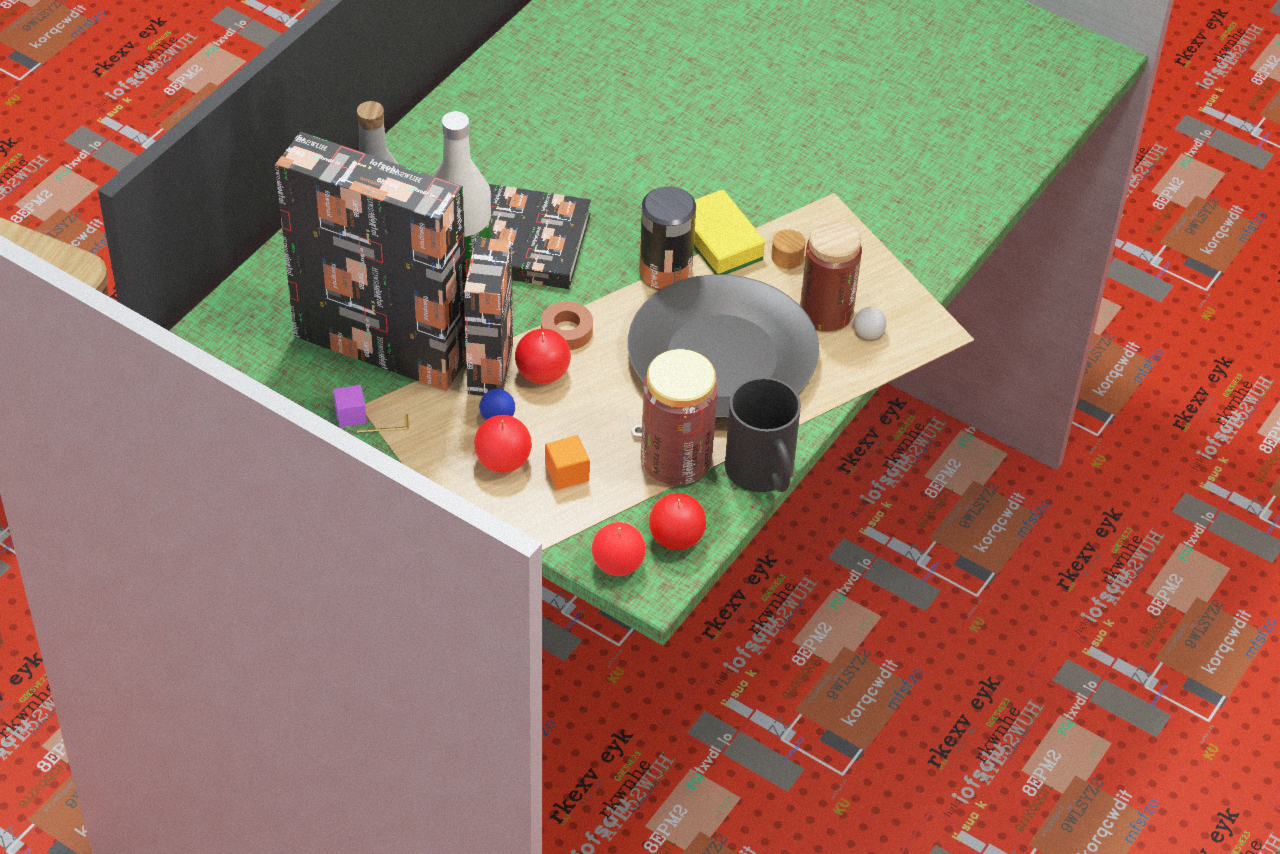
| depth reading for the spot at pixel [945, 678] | 13 feet |
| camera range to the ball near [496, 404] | 10 feet |
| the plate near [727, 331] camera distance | 10 feet |
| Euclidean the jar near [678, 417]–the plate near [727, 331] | 1 foot |
